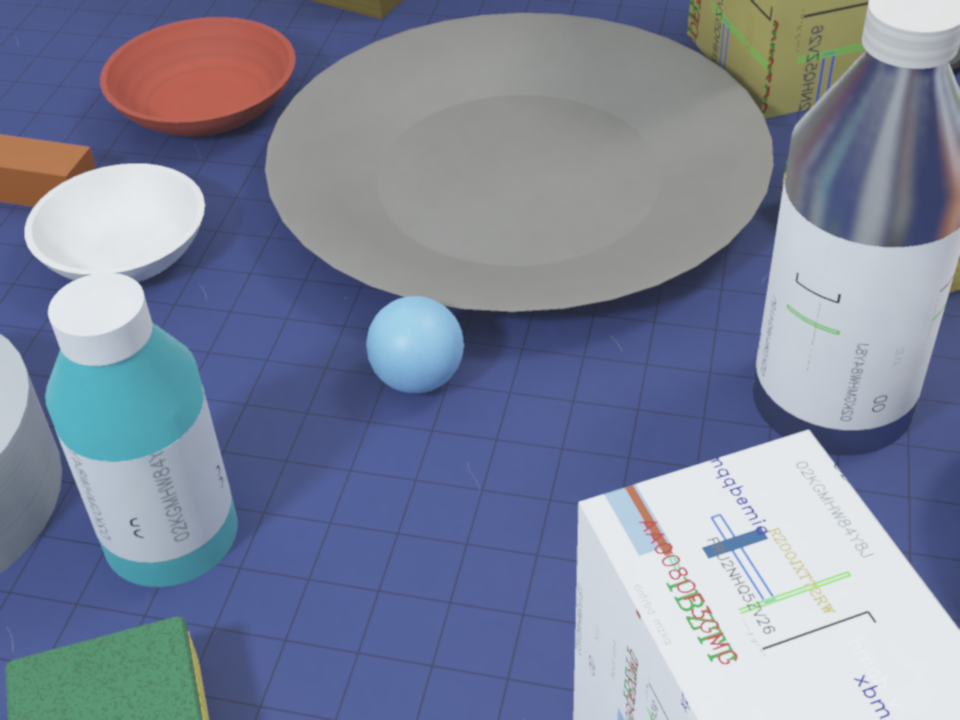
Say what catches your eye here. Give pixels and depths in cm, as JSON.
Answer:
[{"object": "bowl", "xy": [116, 222], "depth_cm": 63.0}, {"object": "ball", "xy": [415, 344], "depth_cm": 51.9}]

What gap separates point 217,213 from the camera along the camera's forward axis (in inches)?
25.19

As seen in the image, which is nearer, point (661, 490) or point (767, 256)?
point (661, 490)

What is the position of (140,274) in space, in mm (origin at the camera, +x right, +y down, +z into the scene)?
(-151, -38, 582)

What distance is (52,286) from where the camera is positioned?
0.60 metres

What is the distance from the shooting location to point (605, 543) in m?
0.29

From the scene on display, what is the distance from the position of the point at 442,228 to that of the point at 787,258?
7.74 inches

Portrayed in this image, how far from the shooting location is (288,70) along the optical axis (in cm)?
68.2

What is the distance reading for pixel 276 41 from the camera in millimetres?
708

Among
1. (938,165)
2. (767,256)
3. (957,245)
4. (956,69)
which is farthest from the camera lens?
(956,69)

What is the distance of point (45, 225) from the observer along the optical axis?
609 millimetres

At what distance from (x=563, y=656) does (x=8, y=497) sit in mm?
209

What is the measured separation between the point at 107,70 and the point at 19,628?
1.092 feet

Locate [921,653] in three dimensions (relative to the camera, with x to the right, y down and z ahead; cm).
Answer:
(9.0, 6.0, 26.7)

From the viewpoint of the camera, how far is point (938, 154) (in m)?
0.42

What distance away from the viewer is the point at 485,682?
17.61 inches

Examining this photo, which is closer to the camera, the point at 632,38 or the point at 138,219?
the point at 138,219

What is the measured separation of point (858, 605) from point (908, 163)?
19.7 cm
